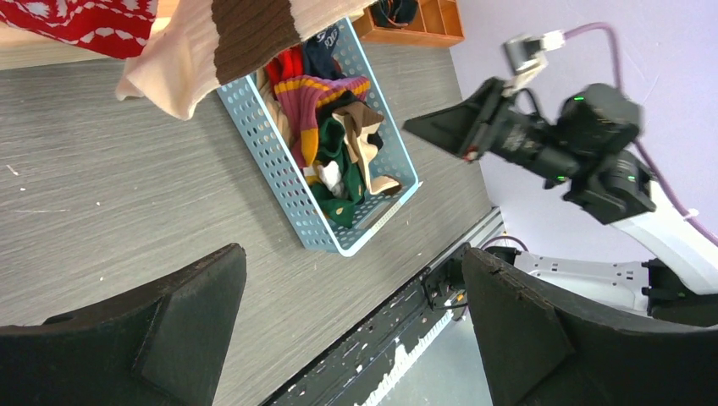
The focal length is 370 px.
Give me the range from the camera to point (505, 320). 4.1 inches
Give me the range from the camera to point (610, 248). 33.3 inches
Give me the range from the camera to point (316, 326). 20.6 inches
